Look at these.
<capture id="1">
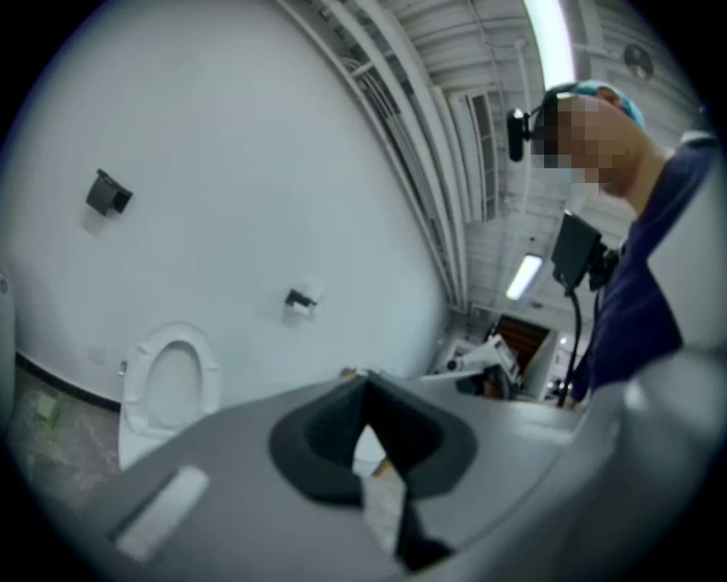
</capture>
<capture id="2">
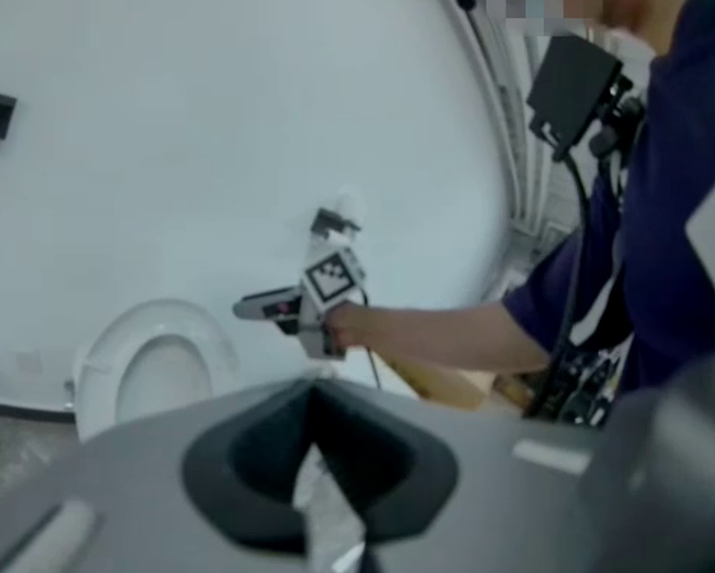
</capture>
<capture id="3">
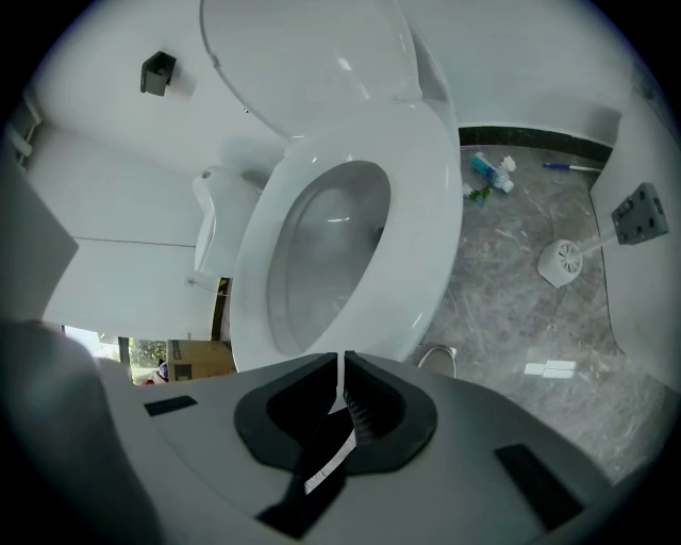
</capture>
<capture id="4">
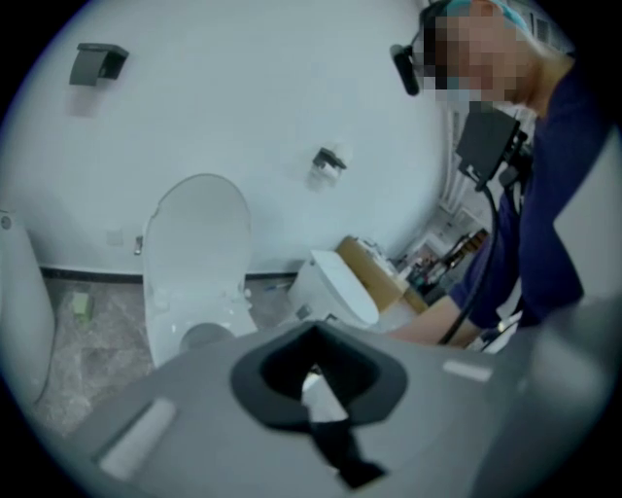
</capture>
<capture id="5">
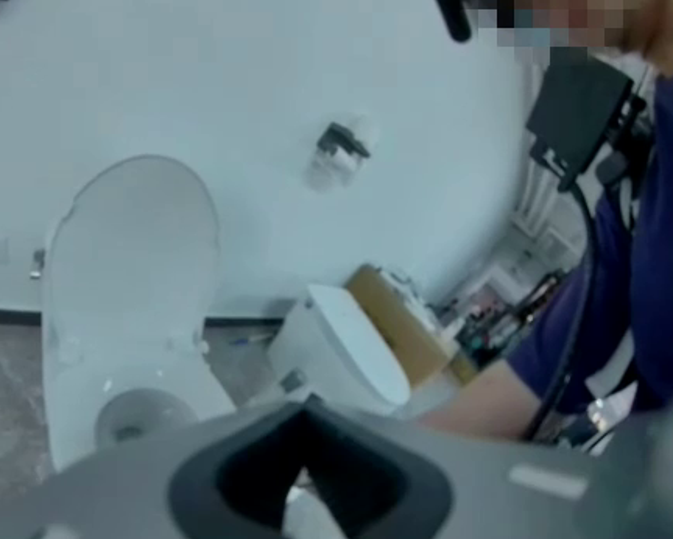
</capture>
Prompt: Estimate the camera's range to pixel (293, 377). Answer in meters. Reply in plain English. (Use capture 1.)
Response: About 1.1 metres.

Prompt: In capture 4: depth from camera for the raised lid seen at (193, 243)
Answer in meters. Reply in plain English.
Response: Roughly 0.4 metres from the viewpoint.

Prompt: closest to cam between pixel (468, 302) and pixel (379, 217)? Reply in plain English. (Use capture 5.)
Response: pixel (379, 217)

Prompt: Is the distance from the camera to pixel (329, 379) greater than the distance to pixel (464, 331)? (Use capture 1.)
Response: no

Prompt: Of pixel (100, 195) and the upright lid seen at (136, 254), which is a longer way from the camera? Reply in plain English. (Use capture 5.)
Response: My answer is the upright lid seen at (136, 254).

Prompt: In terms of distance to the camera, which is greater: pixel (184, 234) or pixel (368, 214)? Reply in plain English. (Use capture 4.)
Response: pixel (368, 214)

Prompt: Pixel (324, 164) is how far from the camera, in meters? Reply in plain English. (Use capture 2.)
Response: Around 0.7 metres.

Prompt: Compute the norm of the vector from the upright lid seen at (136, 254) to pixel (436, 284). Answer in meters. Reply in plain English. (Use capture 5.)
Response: roughly 3.5 metres

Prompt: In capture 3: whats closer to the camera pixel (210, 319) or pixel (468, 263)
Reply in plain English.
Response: Pixel (468, 263).

